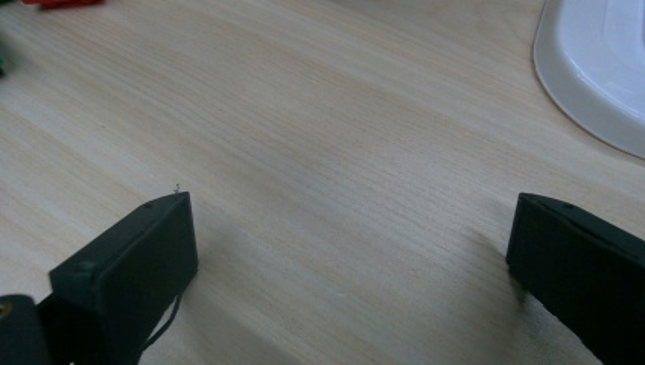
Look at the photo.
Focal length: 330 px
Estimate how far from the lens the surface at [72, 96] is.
about 0.13 m
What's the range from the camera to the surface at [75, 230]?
about 0.10 m
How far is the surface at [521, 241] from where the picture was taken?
about 0.08 m
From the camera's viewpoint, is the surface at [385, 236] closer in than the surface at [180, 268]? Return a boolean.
false
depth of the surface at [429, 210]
about 0.10 m
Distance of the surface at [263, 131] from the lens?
about 0.12 m
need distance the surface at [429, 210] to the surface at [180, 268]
about 0.07 m
